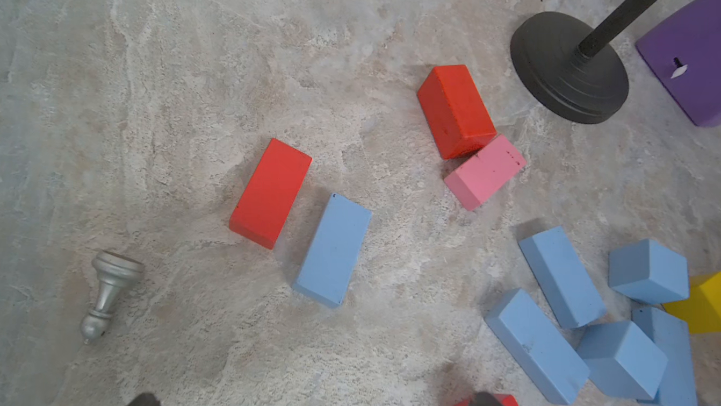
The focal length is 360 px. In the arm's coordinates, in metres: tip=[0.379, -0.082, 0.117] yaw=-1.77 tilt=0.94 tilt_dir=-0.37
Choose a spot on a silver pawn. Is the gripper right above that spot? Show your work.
Silver pawn: pixel (121, 270)
Spot straight below the gripper: (272, 394)
Error right in the picture ≈ -0.077 m
Error up in the picture ≈ 0.051 m
Picture right, in the arm's axes = (cos(yaw), sin(yaw)) = (cos(-1.77), sin(-1.77)) = (-0.198, -0.980)
Picture up, in the arm's axes = (-sin(yaw), cos(yaw)) = (0.980, -0.198)
Move = error right × picture right + error up × picture up = -0.077 × (-0.198, -0.980) + 0.051 × (0.980, -0.198) = (0.065, 0.065) m
Target = tip + move = (0.379, -0.082) + (0.065, 0.065) = (0.444, -0.017) m
Distance to move = √(0.065² + 0.065²) = 0.092 m
Lined up (within 0.02 m)? 0.092 ≥ 0.02, so no
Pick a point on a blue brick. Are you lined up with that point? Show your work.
Blue brick: pixel (526, 330)
Spot straight below the gripper: (272, 394)
Error right in the picture ≈ 0.147 m
Error up in the picture ≈ 0.031 m
Picture right, in the arm's axes = (cos(yaw), sin(yaw)) = (cos(-1.77), sin(-1.77)) = (-0.198, -0.980)
Picture up, in the arm's axes = (-sin(yaw), cos(yaw)) = (0.980, -0.198)
Move = error right × picture right + error up × picture up = 0.147 × (-0.198, -0.980) + 0.031 × (0.980, -0.198) = (0.001, -0.150) m
Target = tip + move = (0.379, -0.082) + (0.001, -0.150) = (0.380, -0.232) m
Distance to move = √(0.001² + (-0.150)²) = 0.150 m
Lined up (within 0.02 m)? 0.150 ≥ 0.02, so no
